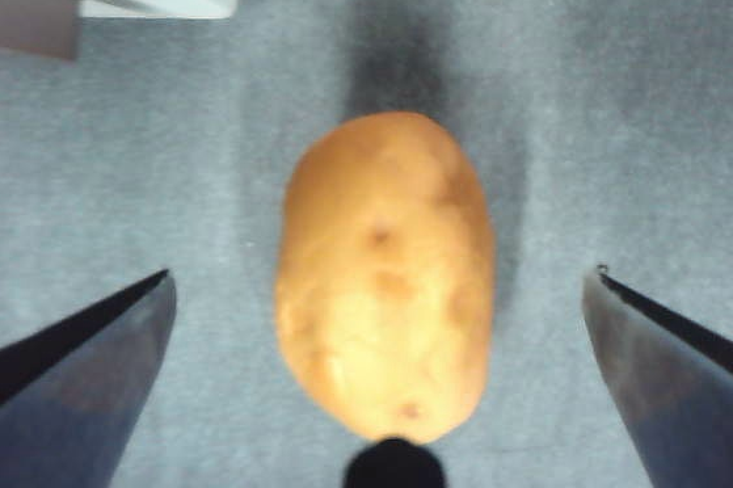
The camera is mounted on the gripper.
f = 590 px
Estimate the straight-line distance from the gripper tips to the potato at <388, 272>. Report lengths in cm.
1.5 cm away.
